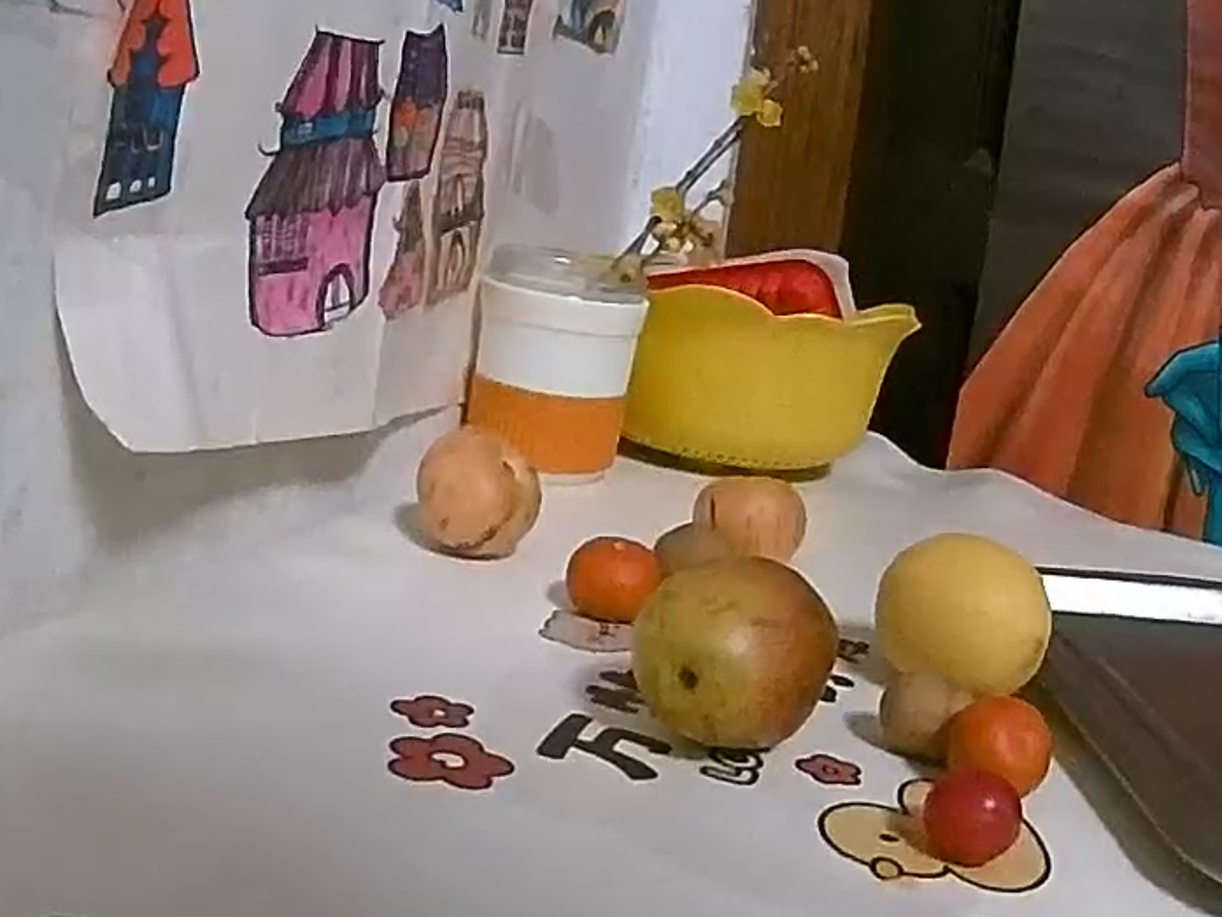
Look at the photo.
In reality, the small brown fruit @ [477, 497] is 5 cm wide.
